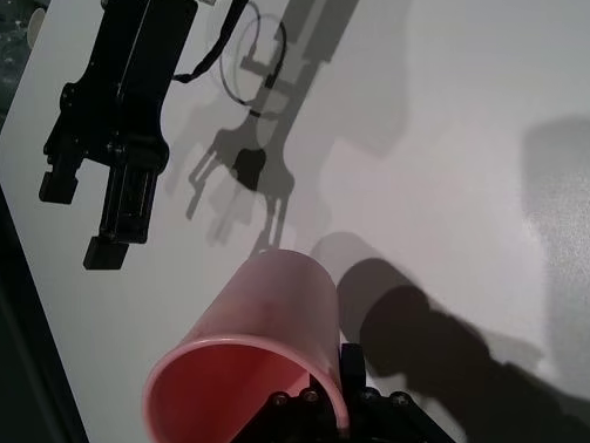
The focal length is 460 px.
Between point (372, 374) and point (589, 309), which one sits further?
point (372, 374)

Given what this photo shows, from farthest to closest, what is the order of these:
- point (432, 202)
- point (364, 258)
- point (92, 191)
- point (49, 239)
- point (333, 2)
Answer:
1. point (49, 239)
2. point (92, 191)
3. point (333, 2)
4. point (364, 258)
5. point (432, 202)

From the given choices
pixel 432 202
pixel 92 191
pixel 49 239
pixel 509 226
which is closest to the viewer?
pixel 509 226

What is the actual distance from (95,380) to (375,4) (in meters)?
0.433

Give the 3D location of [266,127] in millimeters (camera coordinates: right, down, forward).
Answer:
(-20, -68, 336)

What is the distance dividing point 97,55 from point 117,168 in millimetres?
61

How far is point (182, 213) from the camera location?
395 millimetres

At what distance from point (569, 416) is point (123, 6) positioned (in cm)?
28.5

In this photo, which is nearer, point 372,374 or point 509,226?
point 509,226

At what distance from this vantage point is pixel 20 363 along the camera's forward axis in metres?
1.081

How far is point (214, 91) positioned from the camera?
37.8 cm

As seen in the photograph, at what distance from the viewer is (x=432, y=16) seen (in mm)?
258

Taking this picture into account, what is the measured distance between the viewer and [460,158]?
9.48 inches

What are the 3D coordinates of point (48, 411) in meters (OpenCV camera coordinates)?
(-0.433, 0.336, 0.814)

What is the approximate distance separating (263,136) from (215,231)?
8.5 centimetres

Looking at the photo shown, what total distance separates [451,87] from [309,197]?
0.365 ft

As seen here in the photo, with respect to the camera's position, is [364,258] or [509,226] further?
[364,258]

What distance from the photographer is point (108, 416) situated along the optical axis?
1.475 ft

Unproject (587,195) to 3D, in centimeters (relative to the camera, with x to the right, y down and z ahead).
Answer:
(13.2, -1.2, 20.2)

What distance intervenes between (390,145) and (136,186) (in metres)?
0.143

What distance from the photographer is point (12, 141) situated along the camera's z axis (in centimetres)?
66.3

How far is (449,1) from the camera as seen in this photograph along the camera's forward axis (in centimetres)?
25.2

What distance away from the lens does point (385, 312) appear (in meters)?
0.264
